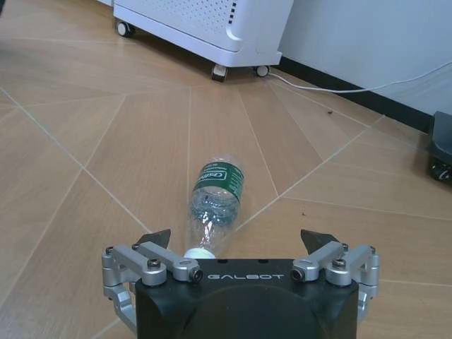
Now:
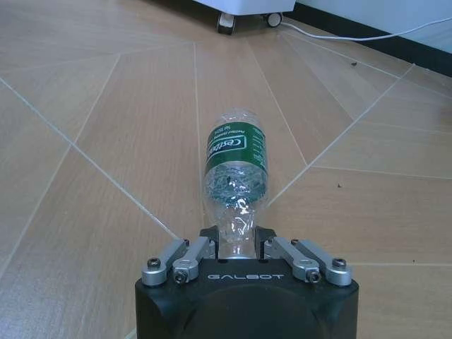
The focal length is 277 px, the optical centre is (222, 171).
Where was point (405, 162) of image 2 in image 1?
[364, 198]
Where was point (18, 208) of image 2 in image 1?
[39, 216]
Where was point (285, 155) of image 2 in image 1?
[261, 186]
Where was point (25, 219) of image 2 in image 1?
[44, 225]
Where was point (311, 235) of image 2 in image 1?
[276, 251]
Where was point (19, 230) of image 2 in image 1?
[39, 232]
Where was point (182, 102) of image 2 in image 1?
[176, 138]
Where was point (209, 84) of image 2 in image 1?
[201, 124]
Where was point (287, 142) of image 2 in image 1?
[263, 176]
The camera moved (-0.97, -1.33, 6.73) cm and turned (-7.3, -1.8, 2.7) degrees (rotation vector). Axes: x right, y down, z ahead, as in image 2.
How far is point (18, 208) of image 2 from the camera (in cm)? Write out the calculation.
Match in image 1: (39, 216)
Lens distortion: small
With the camera's turn undone = (39, 216) rotated by (7.3, 1.8, -2.7) degrees = (55, 188)
Shift in x = 55 - 18 = 37 px
Pixels from centre = 55 - 222 = -167 px
Depth = (focal length * move right - pixels from centre * move ahead) / shift = (277 * (-0.97) - (-167) * 6.73) / 37 = (-268.69 - (-1123.91)) / 37 = 855.22 / 37 = 23.1 cm
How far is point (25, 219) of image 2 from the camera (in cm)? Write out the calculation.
Match in image 1: (44, 225)
Lens distortion: small
With the camera's turn undone = (44, 225) rotated by (7.3, 1.8, -2.7) degrees = (61, 196)
Shift in x = 61 - 25 = 36 px
Pixels from centre = 61 - 222 = -161 px
Depth = (focal length * move right - pixels from centre * move ahead) / shift = (277 * (-0.97) - (-161) * 6.73) / 36 = (-268.69 - (-1083.53)) / 36 = 814.84 / 36 = 22.6 cm
